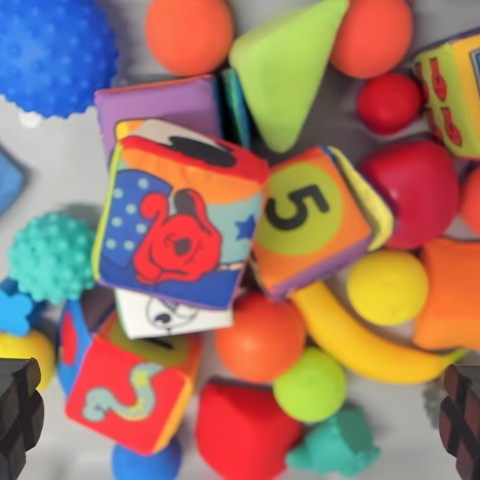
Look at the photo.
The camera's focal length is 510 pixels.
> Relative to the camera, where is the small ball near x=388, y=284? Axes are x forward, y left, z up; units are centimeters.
[38.2, -10.5, -3.2]
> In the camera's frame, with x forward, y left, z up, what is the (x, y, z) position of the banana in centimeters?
[42.5, -11.2, -10.0]
